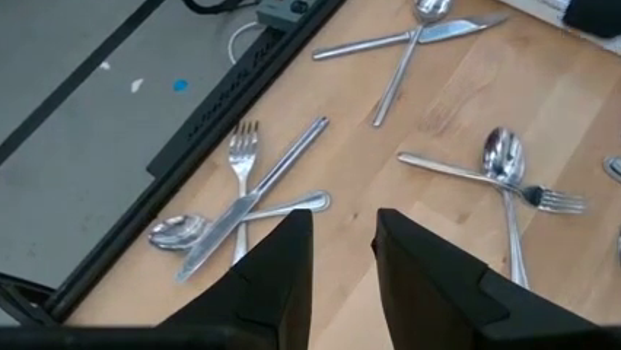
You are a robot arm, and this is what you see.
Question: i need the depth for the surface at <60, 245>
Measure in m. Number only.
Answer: 1.509

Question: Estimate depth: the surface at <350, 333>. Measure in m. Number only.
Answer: 0.425

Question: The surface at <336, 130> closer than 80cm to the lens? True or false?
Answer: true

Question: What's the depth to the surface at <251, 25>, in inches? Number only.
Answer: 67.4

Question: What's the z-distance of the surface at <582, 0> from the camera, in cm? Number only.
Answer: 30.0

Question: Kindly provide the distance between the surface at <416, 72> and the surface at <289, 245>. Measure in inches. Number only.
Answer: 18.2

